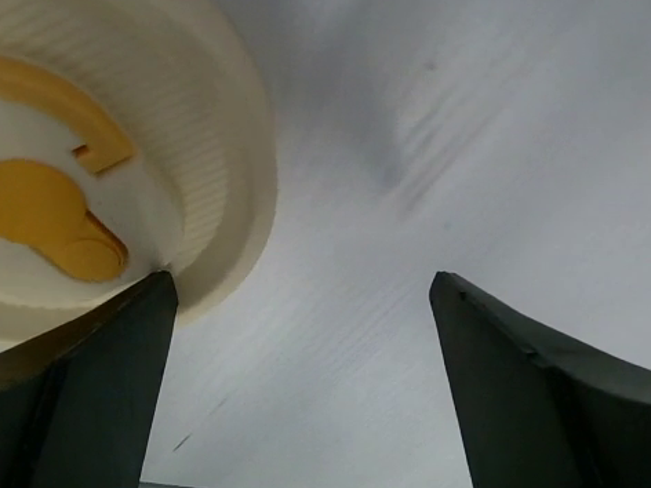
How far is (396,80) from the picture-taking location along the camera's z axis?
0.434ft

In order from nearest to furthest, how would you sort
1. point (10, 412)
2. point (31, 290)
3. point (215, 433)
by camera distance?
1. point (10, 412)
2. point (31, 290)
3. point (215, 433)

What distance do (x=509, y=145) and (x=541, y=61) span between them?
0.025 m

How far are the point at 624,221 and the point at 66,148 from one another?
0.565 feet

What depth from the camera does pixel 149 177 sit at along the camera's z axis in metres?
0.121

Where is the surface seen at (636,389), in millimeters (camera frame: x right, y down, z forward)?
(42, 19, 74)

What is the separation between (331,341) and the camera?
8.05 inches

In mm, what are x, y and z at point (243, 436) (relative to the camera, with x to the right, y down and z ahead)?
(-37, 86, 244)

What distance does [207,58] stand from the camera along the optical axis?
0.350ft

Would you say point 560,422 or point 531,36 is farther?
point 531,36

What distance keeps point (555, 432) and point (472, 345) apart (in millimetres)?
39

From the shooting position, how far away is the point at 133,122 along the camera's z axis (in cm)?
11.3

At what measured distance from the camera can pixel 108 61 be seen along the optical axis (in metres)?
0.104

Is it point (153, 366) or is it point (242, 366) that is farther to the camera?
point (242, 366)

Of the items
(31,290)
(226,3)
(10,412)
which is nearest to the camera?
(10,412)

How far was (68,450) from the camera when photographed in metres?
0.086

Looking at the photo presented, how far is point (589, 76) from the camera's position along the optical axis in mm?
140

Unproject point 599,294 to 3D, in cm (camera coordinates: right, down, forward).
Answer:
(10.6, 1.9, 21.1)

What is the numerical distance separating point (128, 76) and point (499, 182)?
109 mm

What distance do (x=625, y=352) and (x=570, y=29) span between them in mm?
172

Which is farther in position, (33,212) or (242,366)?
(242,366)

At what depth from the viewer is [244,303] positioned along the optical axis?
182mm

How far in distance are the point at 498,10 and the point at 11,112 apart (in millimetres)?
109
